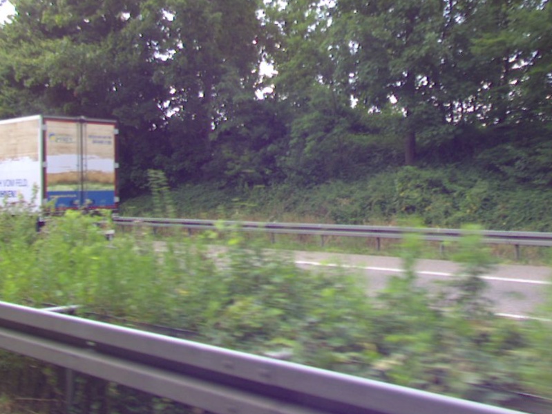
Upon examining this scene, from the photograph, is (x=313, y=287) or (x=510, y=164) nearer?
(x=313, y=287)

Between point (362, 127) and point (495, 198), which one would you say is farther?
point (362, 127)

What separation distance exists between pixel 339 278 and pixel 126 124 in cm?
912

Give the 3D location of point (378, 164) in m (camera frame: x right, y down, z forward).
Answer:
(3.86, -1.58, 25.95)

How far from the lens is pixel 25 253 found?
6428mm

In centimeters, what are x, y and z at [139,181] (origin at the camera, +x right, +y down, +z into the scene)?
(-403, -74, 2045)

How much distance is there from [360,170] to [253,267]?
10264mm

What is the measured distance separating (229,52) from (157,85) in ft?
12.3

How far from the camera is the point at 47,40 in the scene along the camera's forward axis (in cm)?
3531

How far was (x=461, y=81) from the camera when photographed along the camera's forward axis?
2302cm

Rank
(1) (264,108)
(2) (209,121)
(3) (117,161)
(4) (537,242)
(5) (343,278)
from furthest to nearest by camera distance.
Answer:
(2) (209,121)
(1) (264,108)
(3) (117,161)
(4) (537,242)
(5) (343,278)

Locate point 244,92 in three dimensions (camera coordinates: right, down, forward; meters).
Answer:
(-1.32, -4.80, 29.44)

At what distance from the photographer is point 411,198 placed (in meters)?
21.6

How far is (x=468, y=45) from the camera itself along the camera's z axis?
2259cm

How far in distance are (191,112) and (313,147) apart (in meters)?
6.47

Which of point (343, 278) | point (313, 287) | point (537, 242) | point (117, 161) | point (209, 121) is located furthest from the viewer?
point (209, 121)

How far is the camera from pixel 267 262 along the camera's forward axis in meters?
17.5

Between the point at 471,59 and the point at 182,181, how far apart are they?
16.2 meters

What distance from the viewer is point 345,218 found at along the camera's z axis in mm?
23153

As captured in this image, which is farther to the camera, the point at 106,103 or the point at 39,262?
the point at 106,103

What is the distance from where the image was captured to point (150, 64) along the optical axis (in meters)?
32.0

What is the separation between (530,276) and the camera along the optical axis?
1400cm

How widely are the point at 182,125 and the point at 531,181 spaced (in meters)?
18.7
